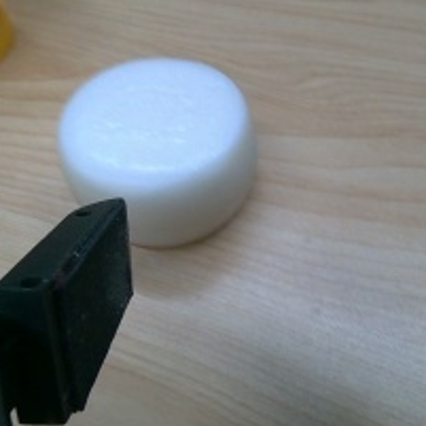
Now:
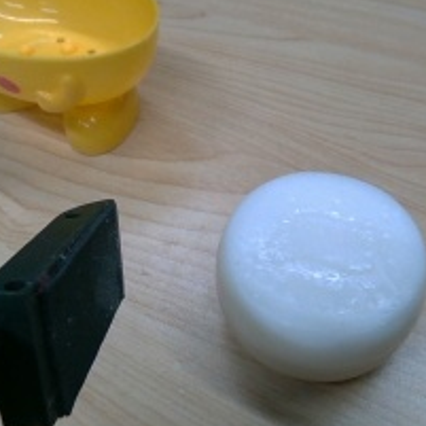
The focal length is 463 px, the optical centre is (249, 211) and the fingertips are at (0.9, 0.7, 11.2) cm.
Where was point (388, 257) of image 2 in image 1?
[209, 116]
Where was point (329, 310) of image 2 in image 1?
[153, 164]
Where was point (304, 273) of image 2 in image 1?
[132, 138]
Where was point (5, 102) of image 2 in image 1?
out of view
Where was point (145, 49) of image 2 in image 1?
out of view
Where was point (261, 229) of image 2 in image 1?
[95, 107]
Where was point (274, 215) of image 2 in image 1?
[108, 94]
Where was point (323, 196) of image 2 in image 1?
[156, 75]
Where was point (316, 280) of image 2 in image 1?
[141, 142]
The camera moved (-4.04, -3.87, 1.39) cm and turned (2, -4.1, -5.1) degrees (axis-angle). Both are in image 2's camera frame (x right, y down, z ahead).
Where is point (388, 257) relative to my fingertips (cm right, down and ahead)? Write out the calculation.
Same point in image 1: (209, 116)
Lens distortion: small
Corrected for the turn = (209, 116) rotated by (-2, 4.1, 5.1) degrees = (250, 131)
Disparity in x = 250 − 388 = -138 px
Pixels from centre = 250 − 249 = 1 px
Depth = (focal length × move right − pixels from centre × move ahead) ÷ disparity = (463 × (-4.04) − 1 × 1.39) ÷ (-138) = (-1870.52 − 1.39) ÷ (-138) = -1871.91 ÷ (-138) = 13.6 cm
Right of the camera = (x − centre x) × depth ÷ focal length = (388 − 249) × 13.6 ÷ 463 = 4.1 cm
Down from the camera = (y − centre y) × depth ÷ focal length = (257 − 211) × 13.6 ÷ 463 = 1.4 cm
From the fingertips = (right, down, depth) − fingertips = (4.1, 1.4, 13.6) − (0.9, 0.7, 11.2) = (3.2, 0.7, 2.4) cm
Is that point where the fingertips would close? no
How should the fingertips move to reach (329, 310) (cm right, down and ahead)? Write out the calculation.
Same point in image 1: (153, 164)
Lens distortion: small
Corrected for the turn = (153, 164) rotated by (-2, 4.1, 5.1) degrees = (191, 174)
Disparity in x = 191 − 329 = -138 px
Pixels from centre = 191 − 249 = -58 px
Depth = (focal length × move right − pixels from centre × move ahead) ÷ disparity = (463 × (-4.04) − (-58) × 1.39) ÷ (-138) = (-1870.52 − (-80.62)) ÷ (-138) = -1789.9 ÷ (-138) = 13.0 cm
Right of the camera = (x − centre x) × depth ÷ focal length = (329 − 249) × 13.0 ÷ 463 = 2.2 cm
Down from the camera = (y − centre y) × depth ÷ focal length = (310 − 211) × 13.0 ÷ 463 = 2.8 cm
From the fingertips = (right, down, depth) − fingertips = (2.2, 2.8, 13.0) − (0.9, 0.7, 11.2) = (1.3, 2.1, 1.8) cm
Is that point where the fingertips would close? no
